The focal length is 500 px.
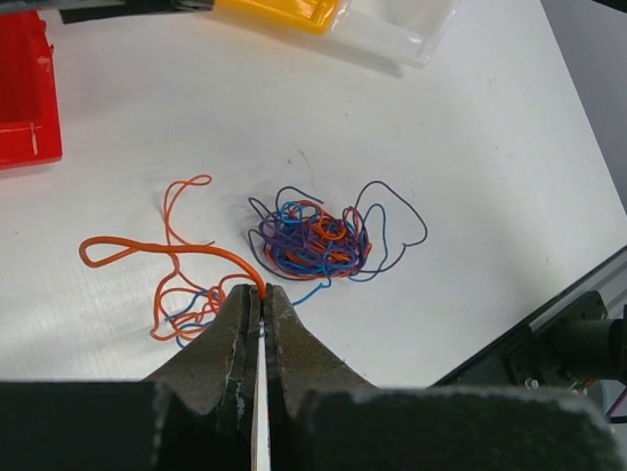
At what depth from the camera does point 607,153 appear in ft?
2.48

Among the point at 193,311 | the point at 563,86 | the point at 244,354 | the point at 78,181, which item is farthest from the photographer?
the point at 563,86

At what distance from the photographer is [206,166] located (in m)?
0.38

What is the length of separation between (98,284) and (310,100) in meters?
0.24

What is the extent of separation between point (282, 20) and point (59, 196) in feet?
0.77

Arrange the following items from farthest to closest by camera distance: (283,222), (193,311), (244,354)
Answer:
(283,222)
(193,311)
(244,354)

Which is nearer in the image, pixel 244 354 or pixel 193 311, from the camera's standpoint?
pixel 244 354

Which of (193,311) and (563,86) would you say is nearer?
(193,311)

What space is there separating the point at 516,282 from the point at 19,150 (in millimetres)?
488

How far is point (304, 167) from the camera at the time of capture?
0.43m

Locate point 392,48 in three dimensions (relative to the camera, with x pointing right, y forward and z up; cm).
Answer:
(7.3, 47.2, 17.5)

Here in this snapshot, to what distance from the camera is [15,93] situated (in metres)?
0.29

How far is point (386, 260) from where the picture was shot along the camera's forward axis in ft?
1.50

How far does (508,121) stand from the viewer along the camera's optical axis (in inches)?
23.72

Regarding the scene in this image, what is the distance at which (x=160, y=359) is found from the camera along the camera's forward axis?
0.33 metres

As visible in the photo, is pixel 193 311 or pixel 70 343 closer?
pixel 70 343

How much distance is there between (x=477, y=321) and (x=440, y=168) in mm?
158

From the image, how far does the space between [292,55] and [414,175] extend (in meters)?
0.16

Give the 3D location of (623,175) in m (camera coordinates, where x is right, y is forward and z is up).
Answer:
(0.444, 0.752, 0.087)

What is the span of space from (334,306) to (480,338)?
0.18 meters

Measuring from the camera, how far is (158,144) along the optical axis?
0.36m

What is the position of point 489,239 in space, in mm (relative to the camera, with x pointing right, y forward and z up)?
(184, 541, -4)

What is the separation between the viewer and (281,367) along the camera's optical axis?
8.2 cm
